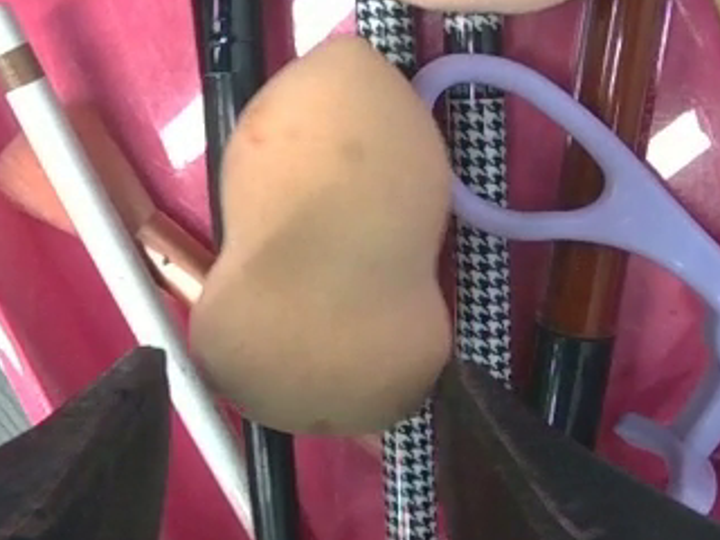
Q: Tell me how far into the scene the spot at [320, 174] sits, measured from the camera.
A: 12.3 cm.
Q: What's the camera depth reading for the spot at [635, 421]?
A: 16.8 cm.
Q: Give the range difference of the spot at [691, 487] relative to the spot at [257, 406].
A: 2.6 cm.
